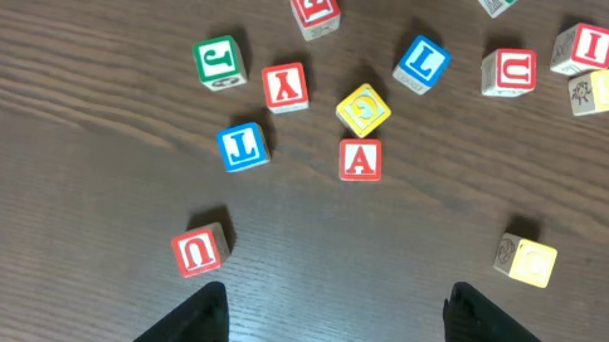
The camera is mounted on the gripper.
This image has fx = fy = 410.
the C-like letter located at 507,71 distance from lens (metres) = 0.29
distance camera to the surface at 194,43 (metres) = 0.33
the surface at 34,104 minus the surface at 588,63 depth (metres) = 0.05
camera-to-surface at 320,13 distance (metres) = 0.30
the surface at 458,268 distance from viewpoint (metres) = 0.32
